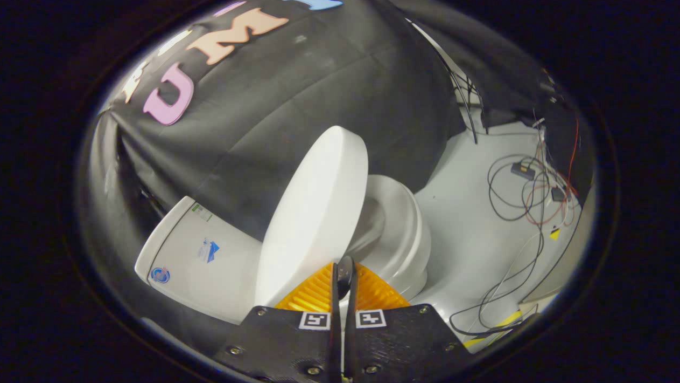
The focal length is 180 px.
Input: Measure how much further back the surface at x=209, y=172 is relative to the surface at x=296, y=69. In millimetres, please.
Output: ~163 mm
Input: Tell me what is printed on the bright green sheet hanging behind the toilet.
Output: The sheet hanging behind the toilet is black, not bright green, and it has colourful letters on it.
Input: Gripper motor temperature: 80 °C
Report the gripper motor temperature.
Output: The gripper motor temperature is 80 °C.
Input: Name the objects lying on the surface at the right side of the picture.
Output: Cables
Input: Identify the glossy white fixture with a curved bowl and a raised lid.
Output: It is a toilet.
